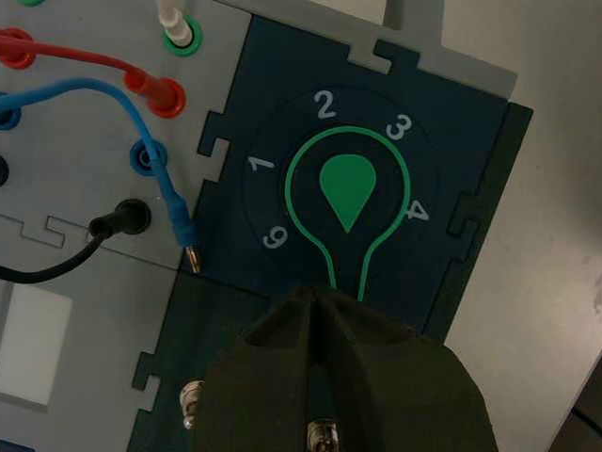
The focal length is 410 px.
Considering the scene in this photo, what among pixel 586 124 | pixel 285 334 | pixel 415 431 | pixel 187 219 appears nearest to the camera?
pixel 415 431

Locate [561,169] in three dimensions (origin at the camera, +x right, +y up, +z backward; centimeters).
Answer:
(15.4, 3.4, -24.5)

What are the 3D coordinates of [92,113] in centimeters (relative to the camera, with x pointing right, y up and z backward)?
(-7.7, 4.2, -14.7)

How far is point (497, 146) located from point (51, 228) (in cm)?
17.2

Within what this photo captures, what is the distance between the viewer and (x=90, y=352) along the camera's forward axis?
0.529 ft

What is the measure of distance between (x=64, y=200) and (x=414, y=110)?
135mm

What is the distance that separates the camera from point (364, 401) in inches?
3.09

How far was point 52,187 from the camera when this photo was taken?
0.150m

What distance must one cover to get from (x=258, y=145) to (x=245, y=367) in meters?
0.093

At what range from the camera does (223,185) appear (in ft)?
0.500

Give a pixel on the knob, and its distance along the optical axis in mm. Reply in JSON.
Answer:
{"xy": [347, 193], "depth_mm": 135}

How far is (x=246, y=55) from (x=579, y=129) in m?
0.207

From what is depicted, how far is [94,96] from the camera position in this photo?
0.479 ft

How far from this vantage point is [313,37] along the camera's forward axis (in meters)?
0.146

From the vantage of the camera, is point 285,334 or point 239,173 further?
point 239,173

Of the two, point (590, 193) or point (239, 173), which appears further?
point (590, 193)

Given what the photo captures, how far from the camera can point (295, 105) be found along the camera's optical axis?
0.489 ft

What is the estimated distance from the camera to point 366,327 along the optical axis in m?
0.098
